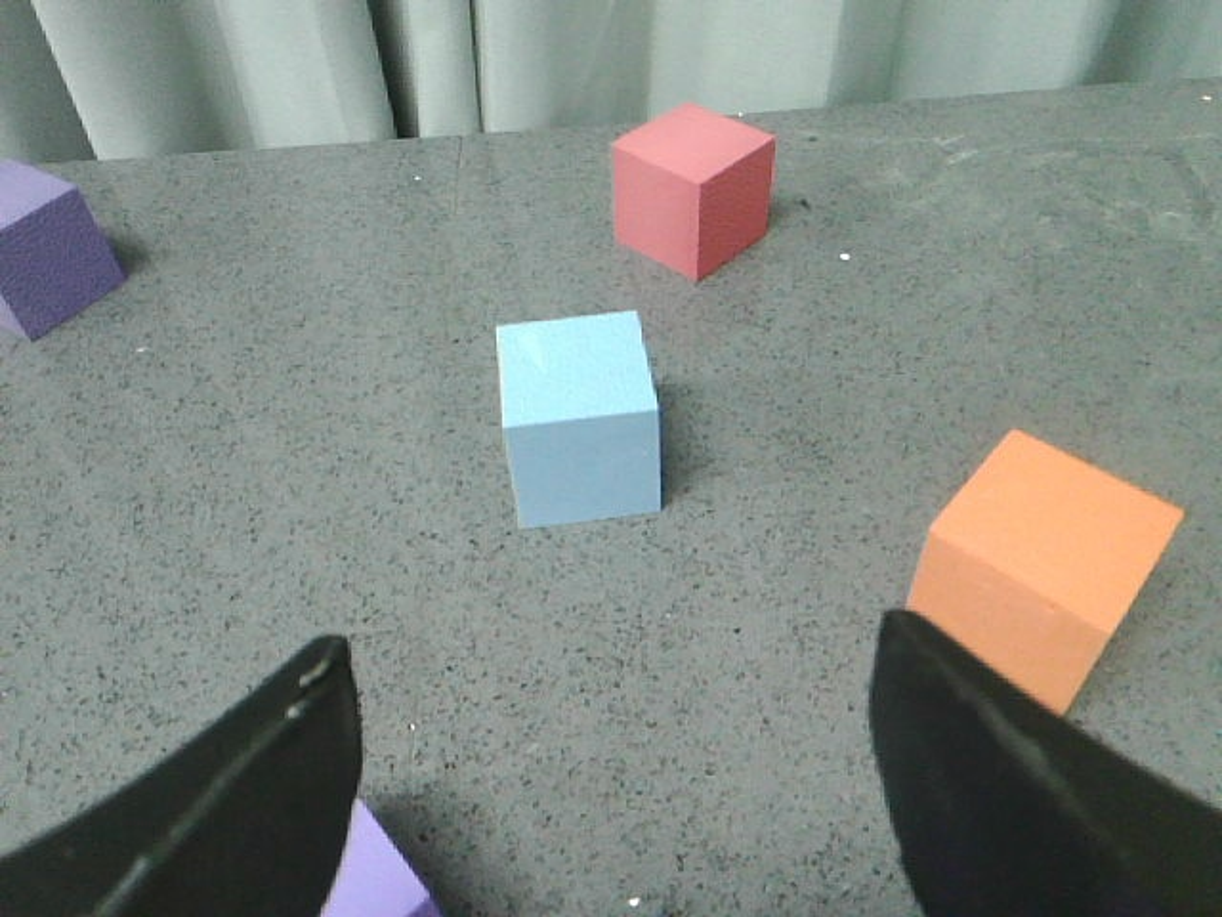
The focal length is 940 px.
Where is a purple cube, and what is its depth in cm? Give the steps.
Location: (58, 258)
Edges: (62, 180), (62, 321)
Apparent size = 321 − 180 = 141 px
Real size ≈ 7.2 cm
Distance from the camera = focal length × real size ÷ apparent size = 940 × 7.2 ÷ 141 = 48.0 cm
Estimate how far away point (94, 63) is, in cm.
58.3
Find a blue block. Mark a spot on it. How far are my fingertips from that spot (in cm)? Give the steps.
Where the fingertips would meet: pixel (629, 694), depth ≈ 11.7 cm
Blue block: pixel (579, 400), depth ≈ 35.8 cm
Forward = object depth − fingertip depth = 35.8 − 11.7 = 24.1 cm
Right of the fingertips ≈ -1.3 cm
Down from the fingertips ≈ -4.6 cm
Distance = √(forward² + right² + down²) = √(24.1² + (-1.3)² + (-4.6)²) = 24.6 cm
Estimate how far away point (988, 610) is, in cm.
30.9
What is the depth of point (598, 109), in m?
0.653
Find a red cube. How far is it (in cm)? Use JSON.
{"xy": [694, 170], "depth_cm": 46.9}
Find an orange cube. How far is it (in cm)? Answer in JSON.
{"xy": [1041, 553], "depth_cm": 29.7}
